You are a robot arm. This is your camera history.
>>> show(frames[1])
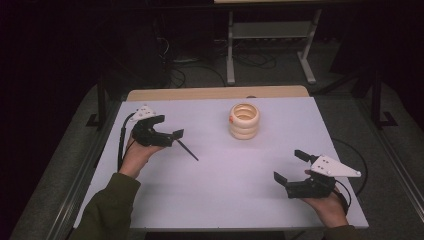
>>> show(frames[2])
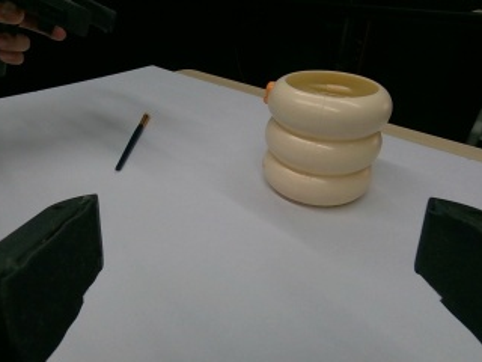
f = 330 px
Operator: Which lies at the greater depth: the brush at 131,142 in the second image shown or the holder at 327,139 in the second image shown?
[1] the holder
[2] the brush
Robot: [2]
